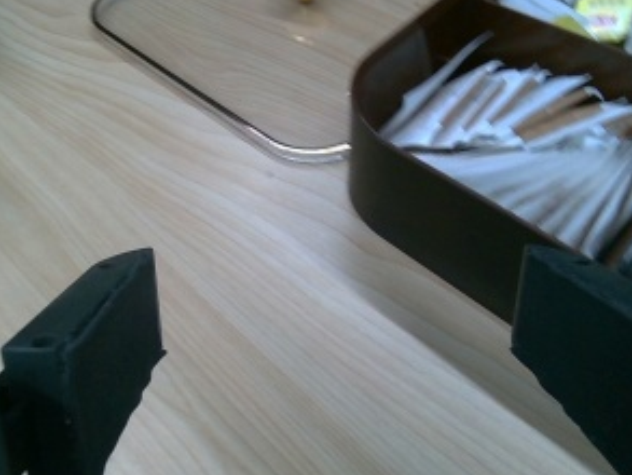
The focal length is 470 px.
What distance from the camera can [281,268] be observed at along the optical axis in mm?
224

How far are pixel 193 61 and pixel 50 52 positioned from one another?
0.107 metres

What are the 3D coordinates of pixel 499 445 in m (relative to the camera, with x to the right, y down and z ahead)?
(0.070, 0.079, 0.181)

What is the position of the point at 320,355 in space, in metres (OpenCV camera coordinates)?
(0.002, 0.050, 0.201)

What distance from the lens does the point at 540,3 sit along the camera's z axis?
0.839 feet

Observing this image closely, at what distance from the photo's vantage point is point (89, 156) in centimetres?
26.8

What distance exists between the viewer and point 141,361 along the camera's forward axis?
0.276ft

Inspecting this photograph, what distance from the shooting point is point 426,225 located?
0.660 feet

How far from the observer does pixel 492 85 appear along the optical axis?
0.787 feet

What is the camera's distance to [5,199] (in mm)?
252

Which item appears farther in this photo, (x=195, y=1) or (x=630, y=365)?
(x=195, y=1)

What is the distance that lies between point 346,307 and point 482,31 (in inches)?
6.53

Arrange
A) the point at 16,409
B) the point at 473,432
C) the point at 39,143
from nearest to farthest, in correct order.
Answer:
1. the point at 16,409
2. the point at 473,432
3. the point at 39,143

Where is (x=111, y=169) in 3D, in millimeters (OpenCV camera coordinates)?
(-117, -39, 262)

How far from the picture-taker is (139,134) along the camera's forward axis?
276mm

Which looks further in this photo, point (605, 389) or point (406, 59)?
point (406, 59)

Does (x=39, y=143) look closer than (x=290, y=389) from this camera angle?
No

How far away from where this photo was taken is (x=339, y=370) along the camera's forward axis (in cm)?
19.7

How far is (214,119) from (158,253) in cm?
9.6

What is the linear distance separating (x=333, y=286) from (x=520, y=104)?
12.6 centimetres

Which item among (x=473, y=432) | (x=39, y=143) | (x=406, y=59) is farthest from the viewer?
(x=39, y=143)

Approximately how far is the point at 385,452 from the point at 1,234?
0.715ft

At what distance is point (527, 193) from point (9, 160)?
0.277 meters
